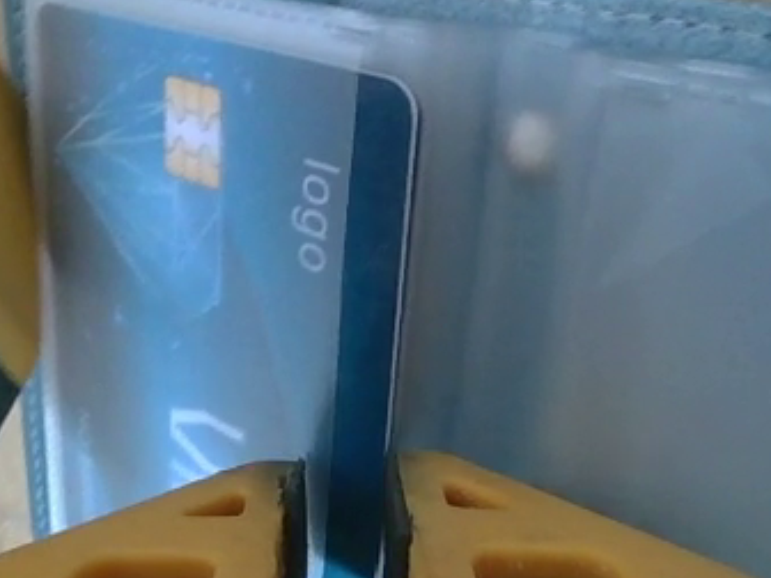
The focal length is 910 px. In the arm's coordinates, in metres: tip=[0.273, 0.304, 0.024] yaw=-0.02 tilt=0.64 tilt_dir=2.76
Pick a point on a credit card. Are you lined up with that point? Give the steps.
Credit card: pixel (209, 292)
Spot straight below the gripper: (367, 480)
Gap right in the image ≈ -0.023 m
Gap up in the image ≈ 0.016 m
Image right, in the arm's axes = (cos(yaw), sin(yaw)) = (cos(-0.02), sin(-0.02)) = (1.000, -0.020)
Image up, in the arm's axes = (-sin(yaw), cos(yaw)) = (0.020, 1.000)
Move = gap right · image right + gap up · image up = -0.023 · (1.000, -0.020) + 0.016 · (0.020, 1.000) = (-0.023, 0.016) m
New position = tip + move = (0.273, 0.304) + (-0.023, 0.016) = (0.250, 0.320) m
Length of the move = √((-0.023)² + 0.016²) = 0.028 m
Lined up (within 0.02 m)? 0.028 ≥ 0.02, so no
